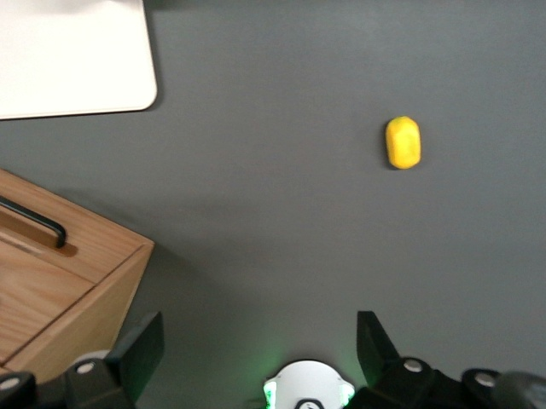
how big is the small yellow fruit lengthwise -> roughly 8 cm
Tell me the distance between the camera and the small yellow fruit. -> roughly 49 cm
